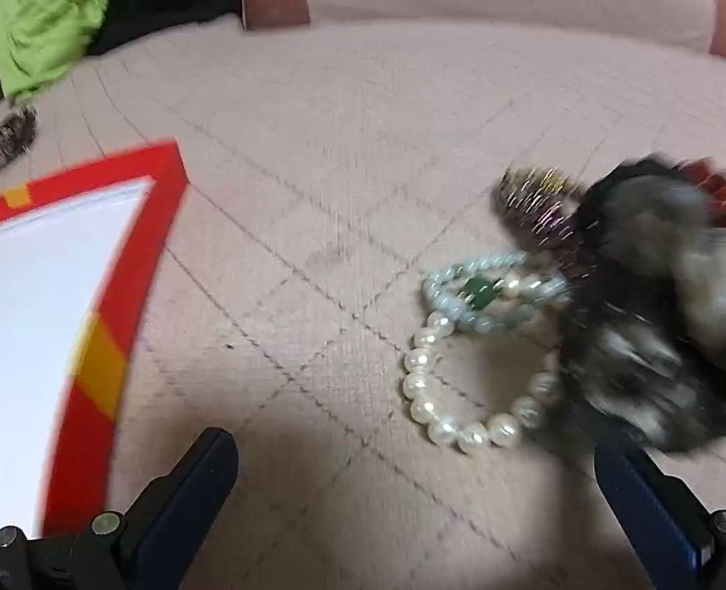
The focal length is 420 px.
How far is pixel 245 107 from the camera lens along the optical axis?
28.6 cm

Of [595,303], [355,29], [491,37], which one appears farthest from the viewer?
[355,29]

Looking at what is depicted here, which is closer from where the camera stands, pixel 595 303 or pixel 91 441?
pixel 595 303

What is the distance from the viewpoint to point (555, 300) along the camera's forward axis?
151 millimetres

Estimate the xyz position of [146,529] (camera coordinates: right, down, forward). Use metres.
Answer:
(-0.044, 0.044, 0.065)

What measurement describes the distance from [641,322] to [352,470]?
0.09 m

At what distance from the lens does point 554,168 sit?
8.36 inches

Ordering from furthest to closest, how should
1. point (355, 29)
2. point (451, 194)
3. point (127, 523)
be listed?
point (355, 29)
point (451, 194)
point (127, 523)

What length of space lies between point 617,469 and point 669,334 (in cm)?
3.5

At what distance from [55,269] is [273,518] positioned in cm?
17.4

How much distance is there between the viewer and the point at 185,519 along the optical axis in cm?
7.7

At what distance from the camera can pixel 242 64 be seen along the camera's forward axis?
36.2cm

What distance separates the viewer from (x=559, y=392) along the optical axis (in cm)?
12.4

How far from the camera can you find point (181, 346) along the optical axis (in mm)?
154

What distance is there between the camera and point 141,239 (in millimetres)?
165

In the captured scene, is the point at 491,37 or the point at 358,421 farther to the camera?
the point at 491,37

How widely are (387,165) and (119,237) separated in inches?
5.81

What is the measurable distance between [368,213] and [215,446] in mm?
129

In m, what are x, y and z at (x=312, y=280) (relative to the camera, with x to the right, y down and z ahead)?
(-0.021, -0.006, 0.170)

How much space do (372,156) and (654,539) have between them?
0.707 feet

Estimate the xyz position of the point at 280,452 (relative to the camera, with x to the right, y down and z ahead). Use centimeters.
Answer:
(-2.7, 4.8, 12.3)

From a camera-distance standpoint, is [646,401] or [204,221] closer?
[646,401]

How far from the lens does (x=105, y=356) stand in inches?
5.03
